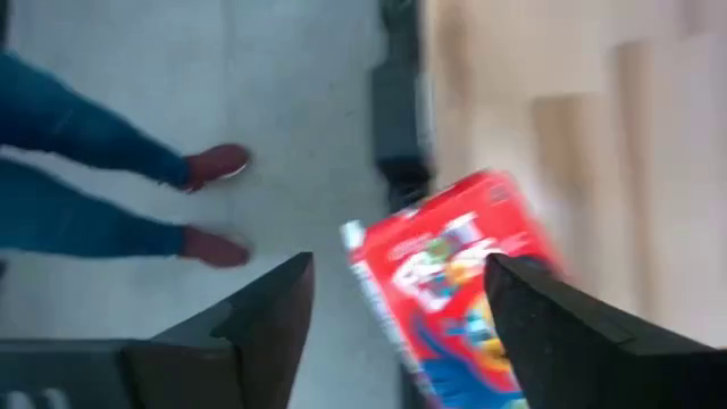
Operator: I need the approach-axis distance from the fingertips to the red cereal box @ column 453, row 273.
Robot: 2.4 centimetres
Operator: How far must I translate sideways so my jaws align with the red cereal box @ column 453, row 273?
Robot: right by 2.1 centimetres
